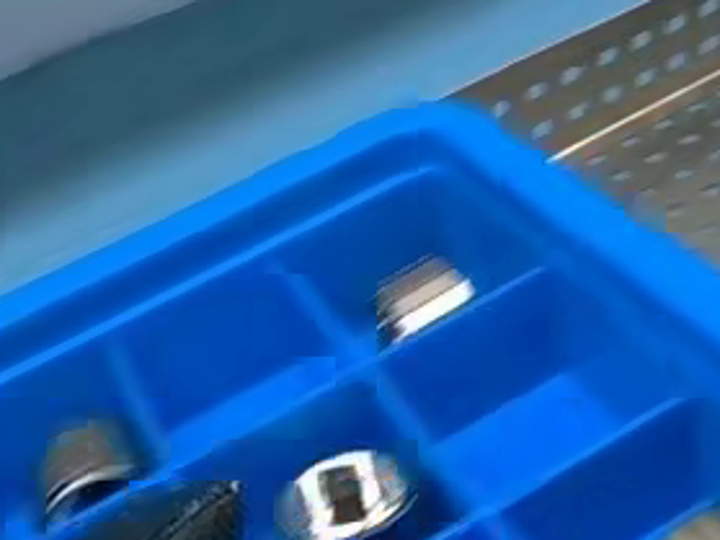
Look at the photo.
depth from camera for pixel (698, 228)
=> About 32.4 cm
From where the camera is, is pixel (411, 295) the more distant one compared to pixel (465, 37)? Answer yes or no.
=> No
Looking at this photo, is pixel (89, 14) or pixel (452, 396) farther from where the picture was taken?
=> Pixel (89, 14)
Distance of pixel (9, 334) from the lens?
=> About 25.3 cm
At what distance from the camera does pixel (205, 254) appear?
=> About 26.6 cm
